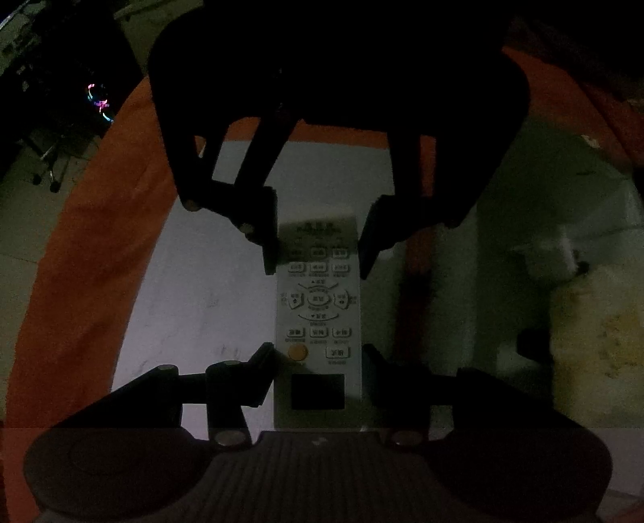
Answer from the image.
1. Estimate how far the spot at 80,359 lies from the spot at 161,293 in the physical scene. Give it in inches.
5.7 in.
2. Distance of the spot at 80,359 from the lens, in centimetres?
22.6 cm.
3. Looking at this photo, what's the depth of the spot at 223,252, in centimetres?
21.8 cm.
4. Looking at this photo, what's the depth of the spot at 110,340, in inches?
9.1 in.
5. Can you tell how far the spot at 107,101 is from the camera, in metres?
0.750 m.
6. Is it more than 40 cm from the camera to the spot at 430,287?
No.
